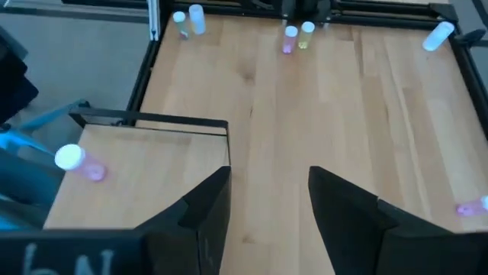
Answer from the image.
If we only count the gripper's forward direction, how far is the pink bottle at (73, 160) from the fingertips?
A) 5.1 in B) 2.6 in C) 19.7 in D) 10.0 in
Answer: A
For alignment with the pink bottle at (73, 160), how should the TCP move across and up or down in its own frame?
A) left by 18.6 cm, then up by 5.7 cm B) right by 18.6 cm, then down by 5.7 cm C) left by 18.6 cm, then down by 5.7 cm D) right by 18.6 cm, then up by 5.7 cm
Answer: C
